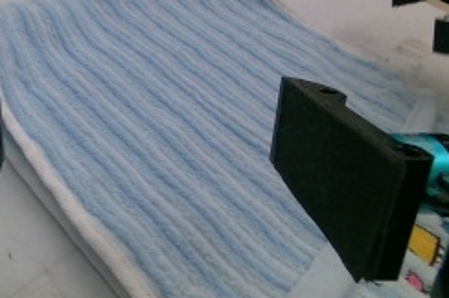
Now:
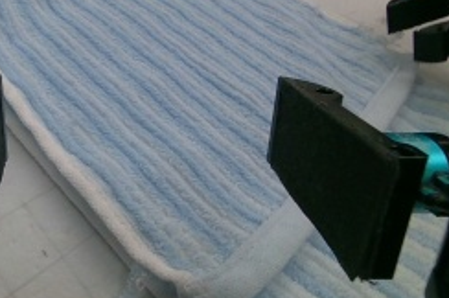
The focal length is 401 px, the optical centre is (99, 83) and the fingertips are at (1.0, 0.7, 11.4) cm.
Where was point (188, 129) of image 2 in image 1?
[209, 183]
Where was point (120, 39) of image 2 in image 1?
[137, 83]
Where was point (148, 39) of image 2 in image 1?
[165, 82]
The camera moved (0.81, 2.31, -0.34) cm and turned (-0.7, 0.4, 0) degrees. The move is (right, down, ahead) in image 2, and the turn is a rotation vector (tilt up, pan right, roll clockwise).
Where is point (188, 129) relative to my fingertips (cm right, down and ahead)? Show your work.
In image 1: (209, 183)
Lens distortion: small
With the camera's turn undone = (209, 183) rotated by (0.7, -0.4, 0) degrees = (206, 178)
Shift in y = 178 − 129 = 49 px
Pixels from centre = 178 − 83 = 95 px
Depth = (focal length × move down − pixels from centre × move ahead) / shift = (401 × 2.31 − 95 × (-0.34)) / 49 = (926.31 − (-32.3)) / 49 = 958.61 / 49 = 19.6 cm
Right of the camera = (x − centre x) × depth / focal length = (188 − 99) × 19.6 / 401 = 4.4 cm
Down from the camera = (y − centre y) × depth / focal length = (129 − 83) × 19.6 / 401 = 2.2 cm
From the fingertips = (right, down, depth) − fingertips = (4.4, 2.2, 19.6) − (1.0, 0.7, 11.4) = (3.4, 1.5, 8.2) cm
Would the fingertips close on that exact spot? no
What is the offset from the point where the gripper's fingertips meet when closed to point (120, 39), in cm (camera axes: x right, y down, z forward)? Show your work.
In image 1: (137, 83)
Lens distortion: small
With the camera's turn undone = (137, 83) rotated by (0.7, -0.4, 0) degrees = (134, 78)
Shift in y = 78 − 39 = 39 px
Pixels from centre = 78 − 83 = -5 px
Depth = (focal length × move down − pixels from centre × move ahead) / shift = (401 × 2.31 − (-5) × (-0.34)) / 39 = (926.31 − 1.7) / 39 = 924.61 / 39 = 23.7 cm
Right of the camera = (x − centre x) × depth / focal length = (120 − 99) × 23.7 / 401 = 1.2 cm
Down from the camera = (y − centre y) × depth / focal length = (39 − 83) × 23.7 / 401 = -2.6 cm
From the fingertips = (right, down, depth) − fingertips = (1.2, -2.6, 23.7) − (1.0, 0.7, 11.4) = (0.2, -3.3, 12.3) cm
Would the fingertips close on that exact spot? no
